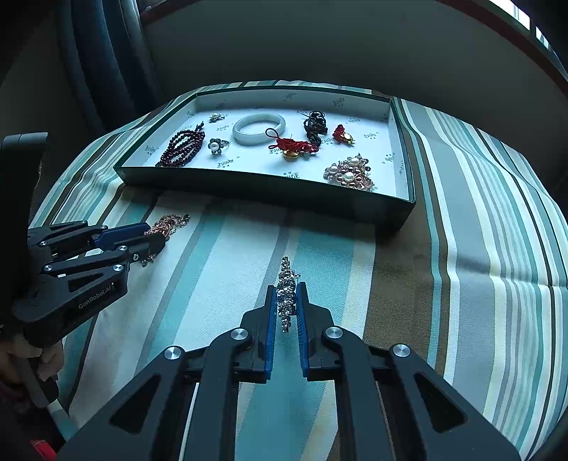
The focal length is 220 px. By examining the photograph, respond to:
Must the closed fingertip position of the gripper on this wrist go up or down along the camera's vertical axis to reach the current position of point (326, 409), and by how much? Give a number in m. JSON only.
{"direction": "down", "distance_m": 0.068}

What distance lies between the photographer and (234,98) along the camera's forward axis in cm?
30.1

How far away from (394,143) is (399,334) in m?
0.206

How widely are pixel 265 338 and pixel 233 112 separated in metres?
0.336

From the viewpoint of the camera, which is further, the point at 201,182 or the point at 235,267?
the point at 201,182

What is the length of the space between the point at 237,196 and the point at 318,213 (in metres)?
0.074

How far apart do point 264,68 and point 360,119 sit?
543 millimetres

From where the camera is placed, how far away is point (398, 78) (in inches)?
18.64

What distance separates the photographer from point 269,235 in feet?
0.557

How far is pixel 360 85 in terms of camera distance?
543mm

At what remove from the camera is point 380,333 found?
12.3 cm

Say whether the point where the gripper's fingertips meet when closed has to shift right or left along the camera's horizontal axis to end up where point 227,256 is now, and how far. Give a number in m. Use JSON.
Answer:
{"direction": "left", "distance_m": 0.047}

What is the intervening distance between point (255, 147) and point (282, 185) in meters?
0.106

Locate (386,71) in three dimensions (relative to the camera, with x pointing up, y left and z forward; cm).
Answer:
(51.3, -30.7, 47.0)

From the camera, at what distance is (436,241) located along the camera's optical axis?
153mm

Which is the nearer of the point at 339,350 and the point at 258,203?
the point at 339,350

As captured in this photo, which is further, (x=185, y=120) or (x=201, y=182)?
(x=185, y=120)

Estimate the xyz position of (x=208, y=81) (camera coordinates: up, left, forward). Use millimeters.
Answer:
(611, 304, 641)

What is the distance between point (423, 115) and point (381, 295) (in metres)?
0.393

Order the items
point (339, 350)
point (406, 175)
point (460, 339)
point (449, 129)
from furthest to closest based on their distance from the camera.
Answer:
point (449, 129) > point (406, 175) > point (460, 339) > point (339, 350)

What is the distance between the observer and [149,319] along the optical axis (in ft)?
0.449

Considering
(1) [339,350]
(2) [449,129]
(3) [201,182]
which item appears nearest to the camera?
(1) [339,350]

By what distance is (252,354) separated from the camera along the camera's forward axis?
0.070 metres

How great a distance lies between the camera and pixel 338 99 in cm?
26.5

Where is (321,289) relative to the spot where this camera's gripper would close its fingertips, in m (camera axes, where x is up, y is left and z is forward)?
(0.001, -0.022, 0.014)

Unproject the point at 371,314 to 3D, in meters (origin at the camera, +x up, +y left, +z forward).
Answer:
(-0.051, -0.056, 0.130)

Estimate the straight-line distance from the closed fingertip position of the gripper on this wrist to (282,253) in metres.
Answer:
0.041
